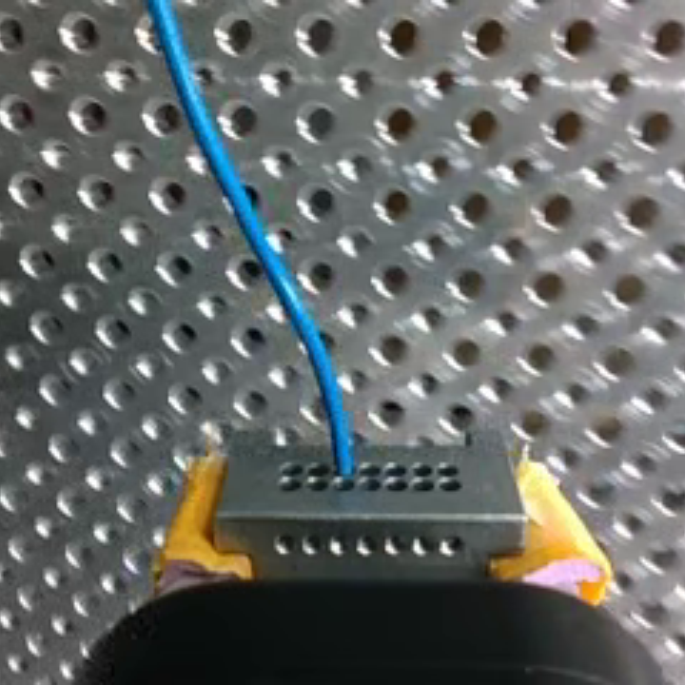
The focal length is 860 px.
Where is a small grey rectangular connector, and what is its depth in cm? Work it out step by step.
Position in the image: (418, 520)
Opposite edges: (221, 505), (520, 505)
Span in pixels = 520 − 221 = 299 px
Actual span ≈ 4.0 cm
Distance from the camera = focal length × actual span ÷ span in pixels = 860 × 4.0 ÷ 299 = 11.5 cm
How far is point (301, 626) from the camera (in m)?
0.080
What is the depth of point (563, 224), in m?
0.215
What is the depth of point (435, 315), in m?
0.233
